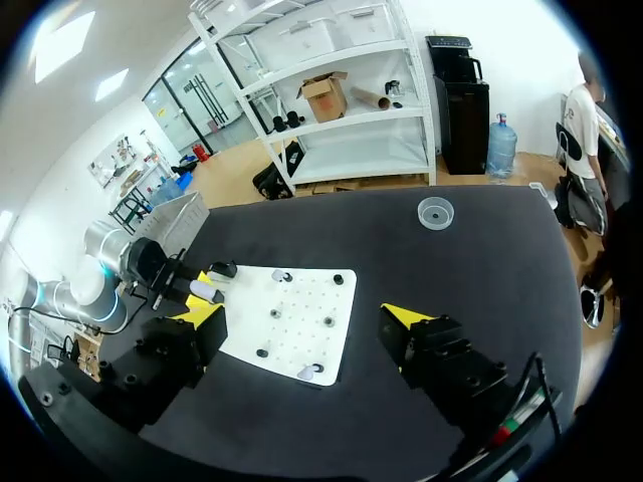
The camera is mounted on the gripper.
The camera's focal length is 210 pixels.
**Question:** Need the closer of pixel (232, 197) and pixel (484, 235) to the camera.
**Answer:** pixel (484, 235)

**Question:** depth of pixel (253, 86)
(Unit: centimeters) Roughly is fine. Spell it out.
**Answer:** one hundred ten centimetres

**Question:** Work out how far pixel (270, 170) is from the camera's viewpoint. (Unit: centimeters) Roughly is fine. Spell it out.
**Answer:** two hundred six centimetres

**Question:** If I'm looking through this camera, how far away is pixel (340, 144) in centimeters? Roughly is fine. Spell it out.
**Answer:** one hundred eighty-five centimetres

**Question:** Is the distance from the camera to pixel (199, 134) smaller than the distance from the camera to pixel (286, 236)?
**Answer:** no

